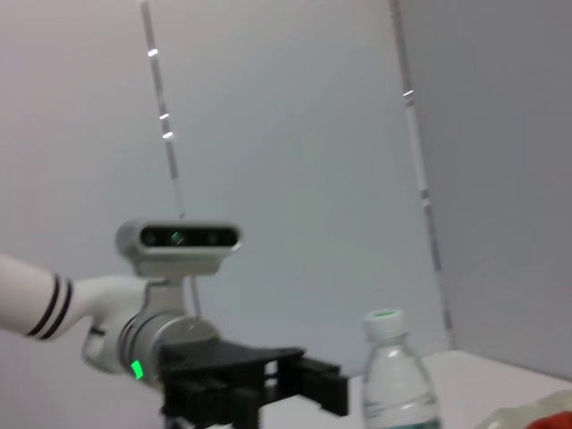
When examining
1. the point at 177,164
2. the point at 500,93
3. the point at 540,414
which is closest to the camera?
the point at 540,414

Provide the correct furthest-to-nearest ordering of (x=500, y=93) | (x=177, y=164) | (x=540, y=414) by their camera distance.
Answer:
1. (x=177, y=164)
2. (x=500, y=93)
3. (x=540, y=414)

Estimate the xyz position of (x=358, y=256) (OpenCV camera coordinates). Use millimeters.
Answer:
(109, 66, 883)

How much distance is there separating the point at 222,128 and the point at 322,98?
17.1cm

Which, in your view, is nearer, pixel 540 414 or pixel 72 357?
pixel 540 414

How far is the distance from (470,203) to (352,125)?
0.225 m

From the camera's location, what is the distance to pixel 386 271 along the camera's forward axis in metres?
0.894

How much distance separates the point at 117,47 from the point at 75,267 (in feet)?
1.068

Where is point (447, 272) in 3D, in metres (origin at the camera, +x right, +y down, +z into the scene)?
(0.254, 0.093, 0.888)

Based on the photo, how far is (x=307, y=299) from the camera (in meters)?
0.860

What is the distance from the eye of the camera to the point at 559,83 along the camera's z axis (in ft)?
2.040

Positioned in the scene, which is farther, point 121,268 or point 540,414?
point 121,268

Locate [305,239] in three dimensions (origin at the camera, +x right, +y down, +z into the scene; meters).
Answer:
(0.021, 0.038, 0.862)

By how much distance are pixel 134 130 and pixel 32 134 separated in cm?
13.7

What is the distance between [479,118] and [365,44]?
24.8 cm

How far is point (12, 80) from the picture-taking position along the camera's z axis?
76.4 centimetres

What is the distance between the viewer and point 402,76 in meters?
0.909

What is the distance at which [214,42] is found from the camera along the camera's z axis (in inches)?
32.94

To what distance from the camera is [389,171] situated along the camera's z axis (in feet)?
2.954

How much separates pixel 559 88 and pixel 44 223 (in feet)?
2.248

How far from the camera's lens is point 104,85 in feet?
2.604

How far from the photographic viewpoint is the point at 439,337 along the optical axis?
91.1cm
